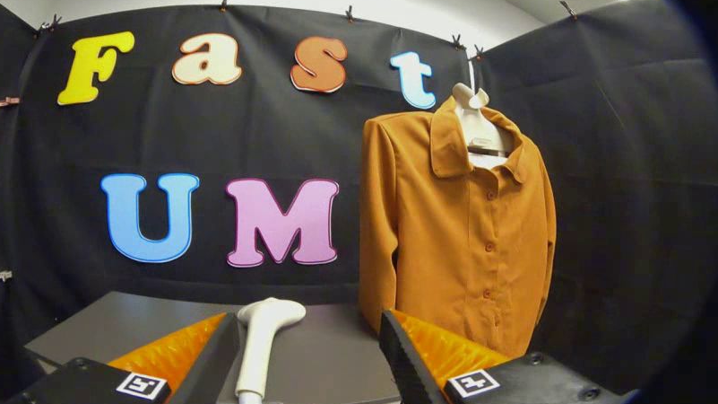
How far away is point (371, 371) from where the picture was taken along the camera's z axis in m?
0.371

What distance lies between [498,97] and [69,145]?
1.755m

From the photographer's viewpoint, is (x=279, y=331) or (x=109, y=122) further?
(x=109, y=122)

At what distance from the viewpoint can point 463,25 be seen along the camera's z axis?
1304 millimetres

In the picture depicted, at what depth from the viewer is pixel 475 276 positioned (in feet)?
1.487

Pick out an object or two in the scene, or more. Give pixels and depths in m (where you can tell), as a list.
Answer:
- white garment steamer (260, 346)
- orange-brown shirt (461, 243): 0.453 m
- grey cabinet (323, 360): 0.392 m
- white hanger (480, 127)

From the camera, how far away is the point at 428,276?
0.444 m

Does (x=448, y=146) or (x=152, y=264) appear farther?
(x=152, y=264)

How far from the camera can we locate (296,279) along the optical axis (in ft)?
3.229

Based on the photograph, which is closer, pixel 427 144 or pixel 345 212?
pixel 427 144

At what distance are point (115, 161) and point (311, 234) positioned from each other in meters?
0.740

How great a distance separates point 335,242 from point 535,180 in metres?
0.711

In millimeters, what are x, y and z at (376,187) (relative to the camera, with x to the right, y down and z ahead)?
(28, -26, 449)

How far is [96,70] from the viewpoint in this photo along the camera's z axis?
616 mm

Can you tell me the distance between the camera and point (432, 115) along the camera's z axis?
47.5 centimetres

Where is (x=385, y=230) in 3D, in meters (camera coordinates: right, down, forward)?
(0.041, 0.049, 0.443)

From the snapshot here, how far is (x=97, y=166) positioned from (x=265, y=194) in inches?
24.08

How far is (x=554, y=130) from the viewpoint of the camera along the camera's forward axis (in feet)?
2.966
